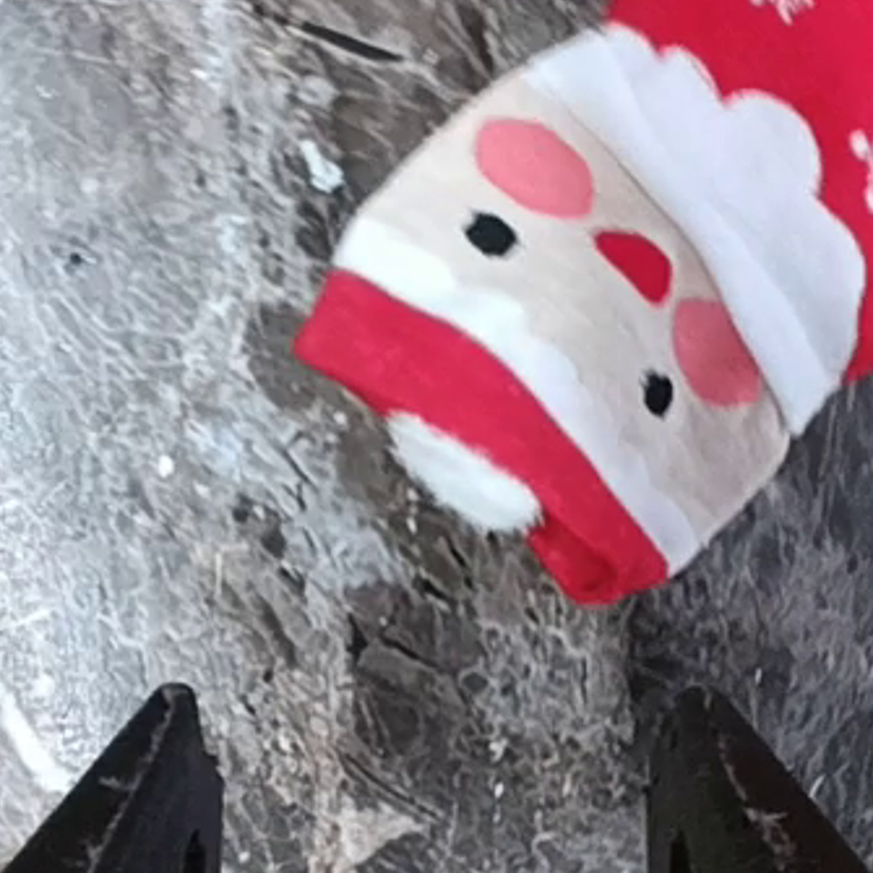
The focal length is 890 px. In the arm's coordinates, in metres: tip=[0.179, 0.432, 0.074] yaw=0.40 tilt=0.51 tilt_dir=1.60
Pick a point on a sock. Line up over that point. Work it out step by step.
Sock: at (686, 225)
Where the gripper would land: (359, 564)
Offset right in the image ≈ 0.049 m
Offset up in the image ≈ 0.054 m
Image right, in the arm's axes = (cos(yaw), sin(yaw)) = (cos(0.40), sin(0.40)) = (0.921, 0.389)
Image up, in the arm's axes = (-sin(yaw), cos(yaw)) = (-0.389, 0.921)
Move = offset right × image right + offset up × image up = 0.049 × (0.921, 0.389) + 0.054 × (-0.389, 0.921) = (0.024, 0.069) m
Goal = tip + move = (0.179, 0.432) + (0.024, 0.069) = (0.203, 0.501) m
Distance to move = √(0.024² + 0.069²) = 0.073 m
Already lined up (within 0.02 m)? 0.073 ≥ 0.02, so no
